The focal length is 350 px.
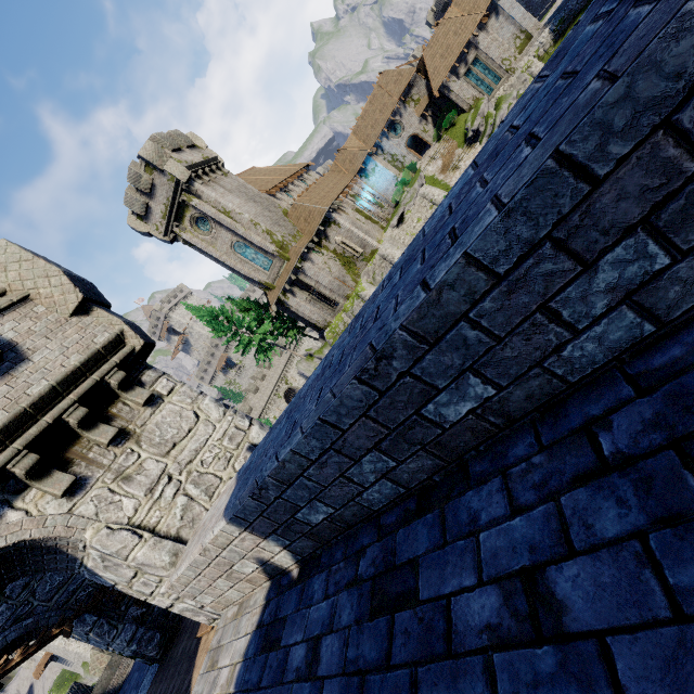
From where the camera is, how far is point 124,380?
6.95 metres

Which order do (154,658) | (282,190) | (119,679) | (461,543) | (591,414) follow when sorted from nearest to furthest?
(591,414)
(461,543)
(154,658)
(119,679)
(282,190)

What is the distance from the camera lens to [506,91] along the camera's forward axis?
34.9 meters

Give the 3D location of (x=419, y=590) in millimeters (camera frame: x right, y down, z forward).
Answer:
(441, 1489, 2123)

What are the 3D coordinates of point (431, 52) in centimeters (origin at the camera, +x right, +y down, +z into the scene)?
(856, -2999, 3534)

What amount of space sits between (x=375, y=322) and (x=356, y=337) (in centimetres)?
32

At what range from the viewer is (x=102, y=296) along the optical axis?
8.18m

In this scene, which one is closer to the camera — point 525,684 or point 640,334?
point 525,684

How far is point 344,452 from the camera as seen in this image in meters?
2.53

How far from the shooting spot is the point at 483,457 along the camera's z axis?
222 centimetres

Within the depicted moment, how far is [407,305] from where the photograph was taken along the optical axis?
1773 mm

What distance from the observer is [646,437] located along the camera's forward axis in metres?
1.45

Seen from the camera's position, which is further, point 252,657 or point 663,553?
point 252,657

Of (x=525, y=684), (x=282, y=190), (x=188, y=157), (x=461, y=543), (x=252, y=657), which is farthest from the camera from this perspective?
(x=282, y=190)

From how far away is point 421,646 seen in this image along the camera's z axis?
189 cm

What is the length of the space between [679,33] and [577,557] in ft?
6.08

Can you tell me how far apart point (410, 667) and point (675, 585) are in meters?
1.41

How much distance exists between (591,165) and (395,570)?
2.58 metres

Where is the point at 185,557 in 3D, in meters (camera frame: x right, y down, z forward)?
(-2.26, 2.96, 4.86)

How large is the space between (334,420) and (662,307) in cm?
180

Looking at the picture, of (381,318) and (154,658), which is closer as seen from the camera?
(381,318)

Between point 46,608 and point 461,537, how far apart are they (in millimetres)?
13877

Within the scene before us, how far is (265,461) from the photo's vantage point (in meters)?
3.13
